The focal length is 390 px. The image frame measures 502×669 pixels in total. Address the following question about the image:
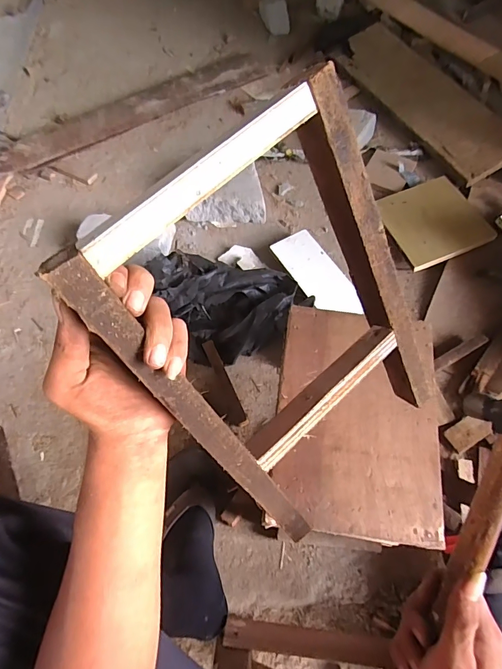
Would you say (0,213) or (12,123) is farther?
(12,123)

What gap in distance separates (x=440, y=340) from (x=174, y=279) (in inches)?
22.94

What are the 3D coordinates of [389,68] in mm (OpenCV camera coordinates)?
(393, -753, 1110)

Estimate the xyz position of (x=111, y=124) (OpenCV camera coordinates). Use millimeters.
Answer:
(-402, -604, 1131)

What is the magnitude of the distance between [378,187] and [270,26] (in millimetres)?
780

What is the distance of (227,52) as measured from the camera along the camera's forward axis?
1.299 meters

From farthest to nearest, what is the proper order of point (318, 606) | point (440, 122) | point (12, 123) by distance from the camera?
point (12, 123) > point (440, 122) > point (318, 606)

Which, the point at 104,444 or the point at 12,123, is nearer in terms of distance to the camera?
the point at 104,444

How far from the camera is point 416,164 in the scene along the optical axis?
1.023 m

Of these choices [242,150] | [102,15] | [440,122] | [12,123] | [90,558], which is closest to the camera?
[242,150]

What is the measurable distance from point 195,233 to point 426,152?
2.126 ft

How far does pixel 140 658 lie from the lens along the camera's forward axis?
0.279m

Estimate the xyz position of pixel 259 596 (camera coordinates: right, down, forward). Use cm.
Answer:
(1.5, 43.8, 65.6)

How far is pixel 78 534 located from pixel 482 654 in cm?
29.8

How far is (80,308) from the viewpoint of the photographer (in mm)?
208

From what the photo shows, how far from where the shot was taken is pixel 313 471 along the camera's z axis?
52.5 centimetres

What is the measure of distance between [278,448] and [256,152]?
0.736 ft

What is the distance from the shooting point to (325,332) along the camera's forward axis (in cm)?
61.2

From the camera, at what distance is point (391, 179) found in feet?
3.281

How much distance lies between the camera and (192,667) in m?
0.366

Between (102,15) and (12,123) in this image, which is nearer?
(12,123)

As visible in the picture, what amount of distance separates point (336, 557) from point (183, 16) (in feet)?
5.555

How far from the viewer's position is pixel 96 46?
4.486ft
